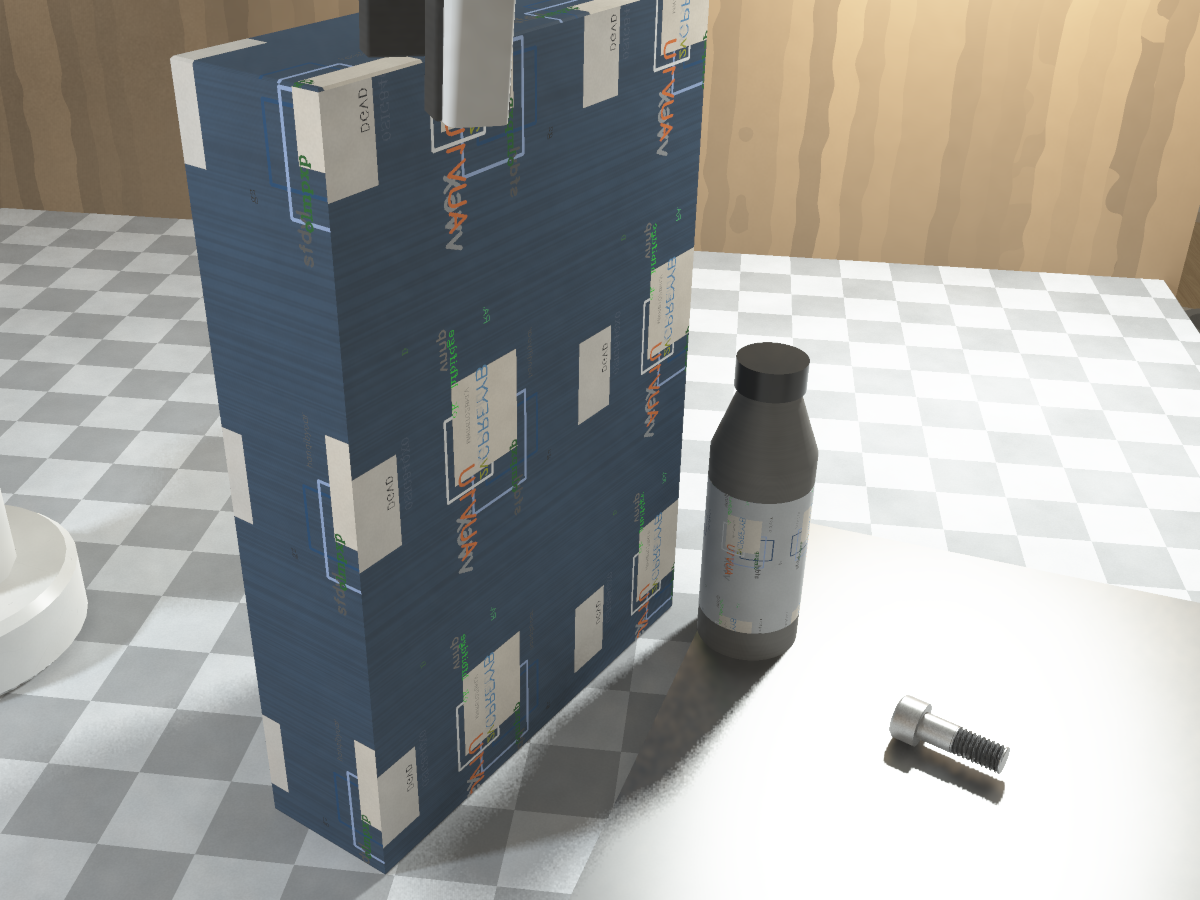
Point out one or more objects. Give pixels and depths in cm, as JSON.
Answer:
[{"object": "bolt", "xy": [944, 734], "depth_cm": 52.4}]

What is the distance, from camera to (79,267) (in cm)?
96.0

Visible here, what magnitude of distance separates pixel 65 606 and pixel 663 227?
30.7 cm

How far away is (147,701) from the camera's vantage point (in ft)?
1.812

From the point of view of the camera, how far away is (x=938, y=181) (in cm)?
96.7

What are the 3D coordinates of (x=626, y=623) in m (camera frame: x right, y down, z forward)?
(0.012, 0.077, 0.581)

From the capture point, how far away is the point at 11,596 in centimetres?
55.6

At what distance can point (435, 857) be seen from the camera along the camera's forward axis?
0.482m

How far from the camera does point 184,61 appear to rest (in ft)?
1.169

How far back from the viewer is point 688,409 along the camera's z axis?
789mm

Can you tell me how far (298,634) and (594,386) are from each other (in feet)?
0.466

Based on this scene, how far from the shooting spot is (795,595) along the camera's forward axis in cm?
57.5

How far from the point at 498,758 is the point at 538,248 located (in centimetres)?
20.8

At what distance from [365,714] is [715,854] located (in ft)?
0.471

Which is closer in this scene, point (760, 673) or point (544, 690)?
point (544, 690)

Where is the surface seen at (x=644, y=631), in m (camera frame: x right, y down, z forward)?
(0.020, 0.083, 0.599)

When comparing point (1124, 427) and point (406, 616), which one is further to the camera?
point (1124, 427)
